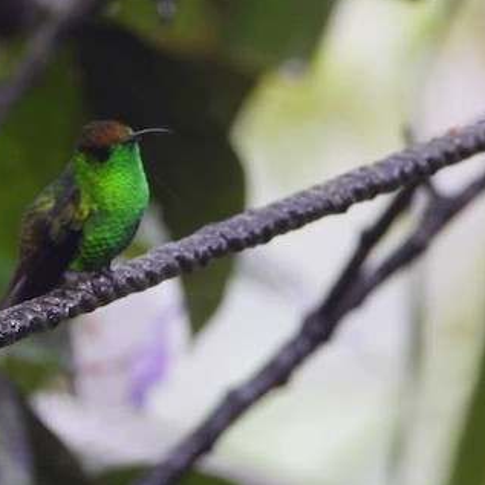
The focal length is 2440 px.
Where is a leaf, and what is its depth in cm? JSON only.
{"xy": [192, 141], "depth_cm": 88.6}
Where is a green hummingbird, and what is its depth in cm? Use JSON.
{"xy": [83, 211], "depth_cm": 66.0}
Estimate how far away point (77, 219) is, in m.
0.66
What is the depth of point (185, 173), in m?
0.85
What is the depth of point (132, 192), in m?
0.65
